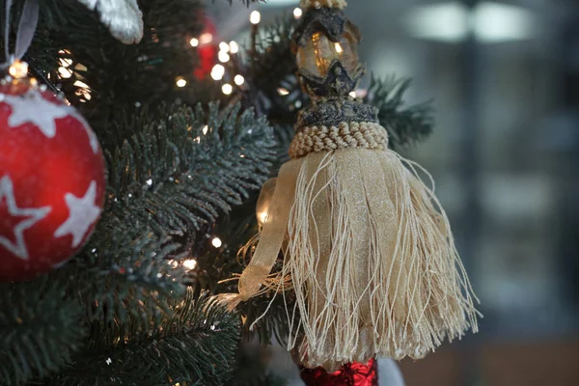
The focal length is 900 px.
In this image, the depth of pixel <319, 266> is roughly 0.392m.
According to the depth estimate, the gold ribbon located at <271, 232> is 0.397m from the camera.
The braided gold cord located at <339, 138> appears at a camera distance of 0.400m.
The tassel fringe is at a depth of 0.385m.
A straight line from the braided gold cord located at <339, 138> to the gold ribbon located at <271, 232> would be 0.051m long.
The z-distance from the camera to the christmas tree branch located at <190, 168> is 0.355m.
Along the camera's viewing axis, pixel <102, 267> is 0.320m out.
